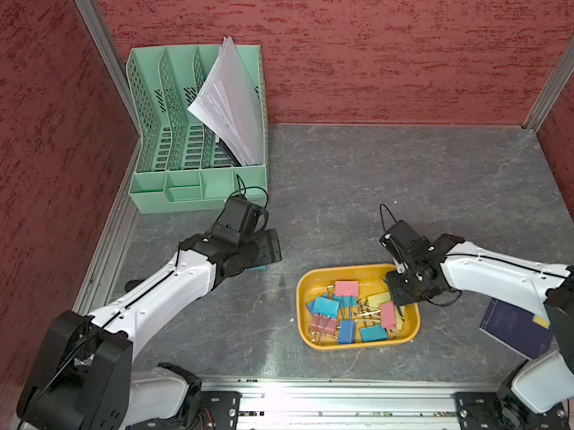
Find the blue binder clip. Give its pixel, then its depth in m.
(347, 328), 0.835 m
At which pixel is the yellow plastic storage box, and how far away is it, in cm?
(338, 306), 83.8 cm
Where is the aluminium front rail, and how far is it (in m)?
(404, 412), 0.769 m
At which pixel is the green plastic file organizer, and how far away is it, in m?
(201, 111), 0.901 m
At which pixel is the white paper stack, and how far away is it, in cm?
(229, 103), 95.8 cm
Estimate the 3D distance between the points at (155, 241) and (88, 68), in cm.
44.9
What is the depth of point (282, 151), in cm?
117.2
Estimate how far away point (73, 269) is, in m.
0.910
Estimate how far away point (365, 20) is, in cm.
99.4
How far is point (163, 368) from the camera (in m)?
0.666
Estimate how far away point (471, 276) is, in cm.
59.2
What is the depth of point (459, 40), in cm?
104.2
